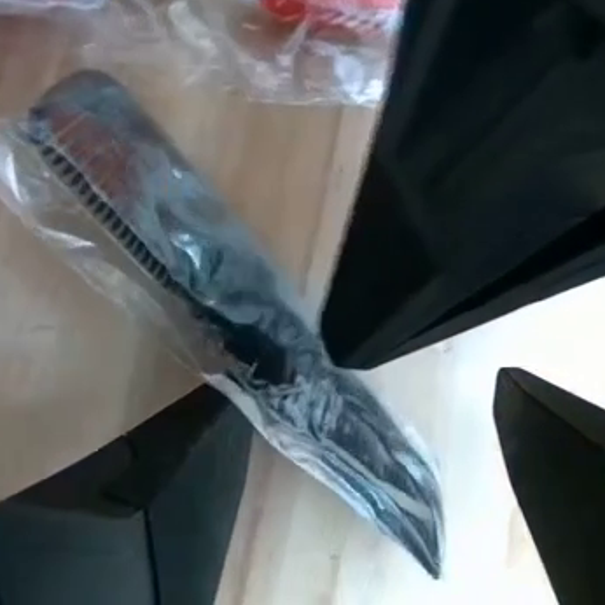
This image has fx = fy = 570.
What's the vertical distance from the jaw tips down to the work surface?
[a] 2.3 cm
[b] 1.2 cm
[a]
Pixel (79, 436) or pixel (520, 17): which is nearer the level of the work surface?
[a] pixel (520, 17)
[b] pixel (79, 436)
[b]
